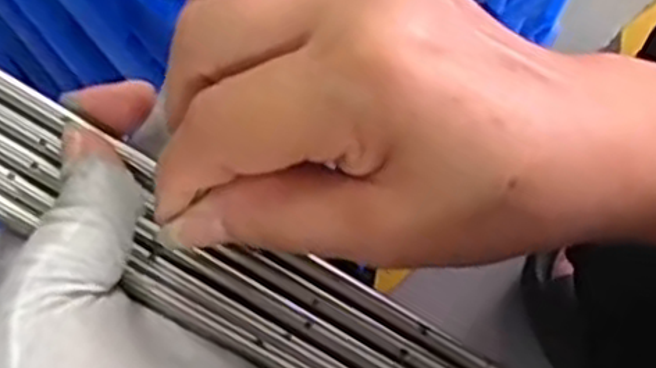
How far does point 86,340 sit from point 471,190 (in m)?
0.10

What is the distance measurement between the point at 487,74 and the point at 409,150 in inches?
1.14

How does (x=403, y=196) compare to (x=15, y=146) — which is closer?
(x=403, y=196)

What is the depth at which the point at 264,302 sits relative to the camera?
0.929 ft

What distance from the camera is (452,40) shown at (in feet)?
0.73

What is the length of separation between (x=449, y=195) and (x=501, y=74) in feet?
0.11

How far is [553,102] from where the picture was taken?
0.759 ft

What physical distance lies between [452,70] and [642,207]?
0.210 feet

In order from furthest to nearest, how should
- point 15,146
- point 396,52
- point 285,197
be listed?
point 15,146
point 285,197
point 396,52

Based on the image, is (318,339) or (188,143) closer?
(188,143)

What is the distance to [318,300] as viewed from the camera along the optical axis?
28.7cm

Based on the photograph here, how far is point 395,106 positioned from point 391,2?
0.03 m

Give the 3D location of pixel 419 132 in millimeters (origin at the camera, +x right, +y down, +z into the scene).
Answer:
(21, -12, 212)

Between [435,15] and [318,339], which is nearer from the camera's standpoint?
[435,15]

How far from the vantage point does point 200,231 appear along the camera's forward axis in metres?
0.25

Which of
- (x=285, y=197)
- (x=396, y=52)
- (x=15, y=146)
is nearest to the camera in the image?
(x=396, y=52)

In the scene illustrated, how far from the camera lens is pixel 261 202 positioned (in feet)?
0.77

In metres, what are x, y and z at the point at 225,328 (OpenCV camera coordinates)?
(-0.031, 0.043, 0.276)

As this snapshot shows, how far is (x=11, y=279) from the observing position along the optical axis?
23.7cm

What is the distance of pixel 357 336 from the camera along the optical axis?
289 millimetres

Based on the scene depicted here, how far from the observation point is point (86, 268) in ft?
0.80

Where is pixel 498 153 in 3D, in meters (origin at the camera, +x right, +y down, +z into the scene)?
(0.040, -0.007, 0.217)
